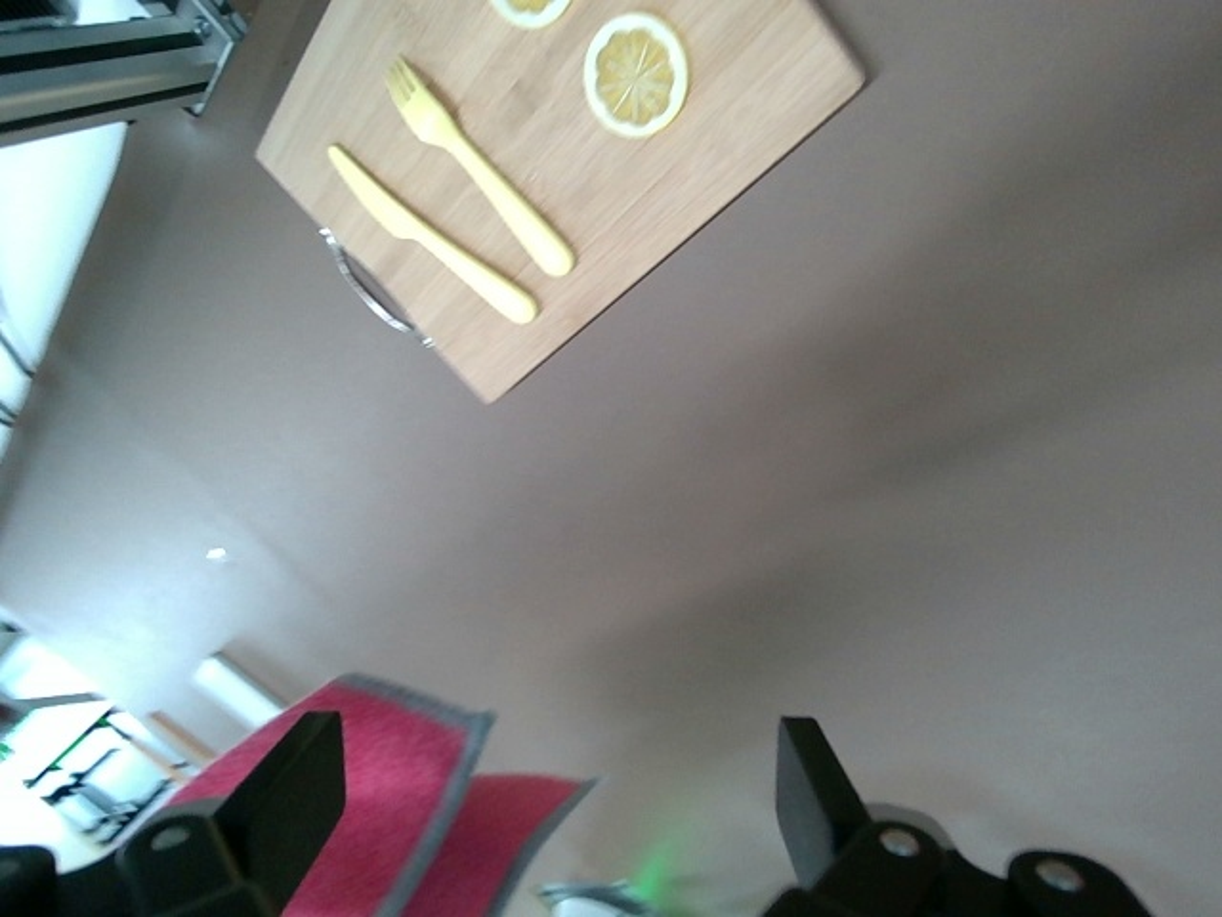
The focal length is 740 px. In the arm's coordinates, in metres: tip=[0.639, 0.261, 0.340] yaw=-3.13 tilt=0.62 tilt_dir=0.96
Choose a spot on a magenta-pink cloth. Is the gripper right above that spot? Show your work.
Magenta-pink cloth: pixel (510, 812)
Where the gripper would land: (814, 251)
Error right in the picture ~ -0.052 m
Error up in the picture ~ -0.138 m
Picture right, in the arm's axes = (cos(yaw), sin(yaw)) = (cos(-3.13), sin(-3.13)) = (-1.000, -0.012)
Picture up, in the arm's axes = (-sin(yaw), cos(yaw)) = (0.012, -1.000)
Move = error right * picture right + error up * picture up = -0.052 * (-1.000, -0.012) + (-0.138) * (0.012, -1.000) = (0.050, 0.139) m
New position = tip + move = (0.639, 0.261) + (0.050, 0.139) = (0.689, 0.400) m
Length of the move = sqrt(0.050**2 + 0.139**2) = 0.148 m
Lined up (within 0.02 m)? 0.148 >= 0.02, so no
